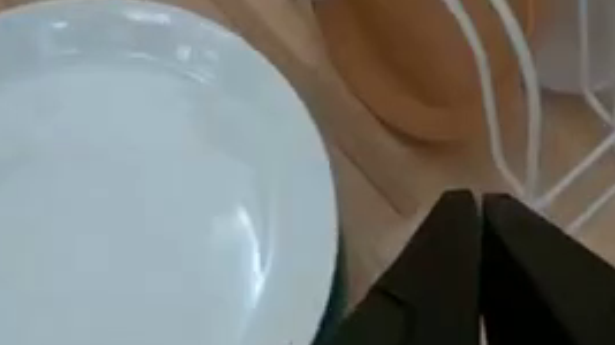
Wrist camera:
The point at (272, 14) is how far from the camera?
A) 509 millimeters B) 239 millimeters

A) 509 millimeters

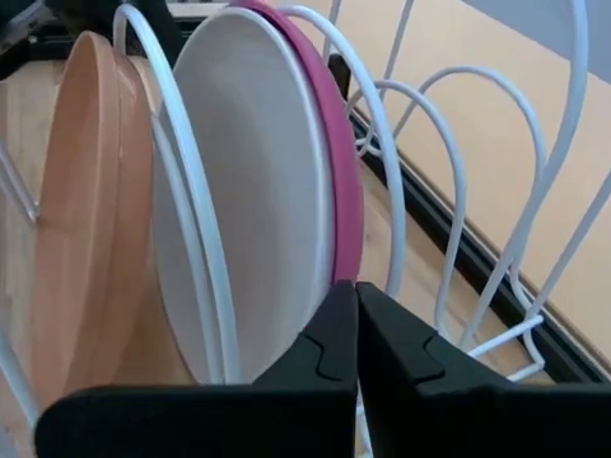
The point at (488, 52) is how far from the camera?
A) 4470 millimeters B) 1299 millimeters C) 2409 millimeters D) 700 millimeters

D) 700 millimeters

